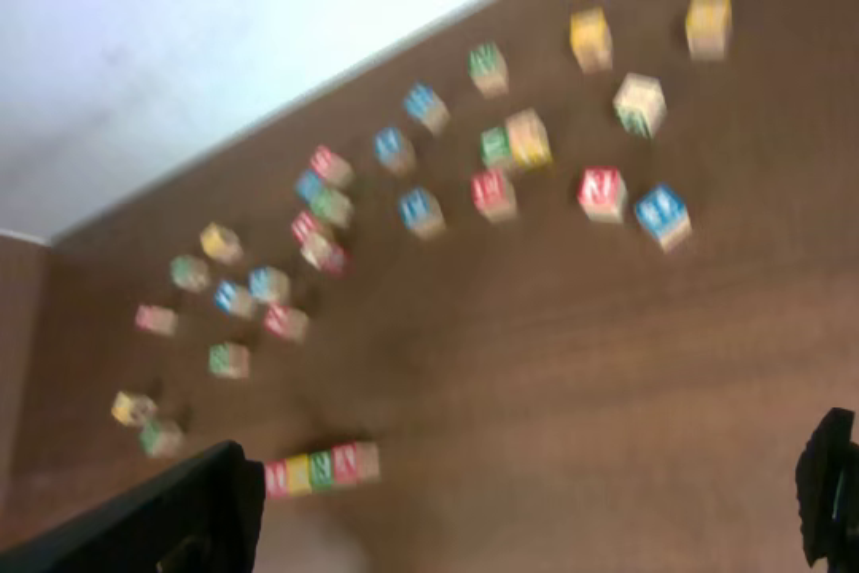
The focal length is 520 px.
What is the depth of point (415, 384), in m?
0.507
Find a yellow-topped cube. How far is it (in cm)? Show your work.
Pixel: (705, 31)
Endpoints: (686, 29), (729, 29)
Span in the image = 729 - 686 = 43 px
True span ~ 3.5 cm
Depth = focal length * true span / span in the image = 520 * 3.5 / 43 = 42.3 cm
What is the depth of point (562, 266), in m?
0.469
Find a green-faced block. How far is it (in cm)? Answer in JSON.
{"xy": [320, 459], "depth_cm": 49.8}
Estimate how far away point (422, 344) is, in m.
0.515
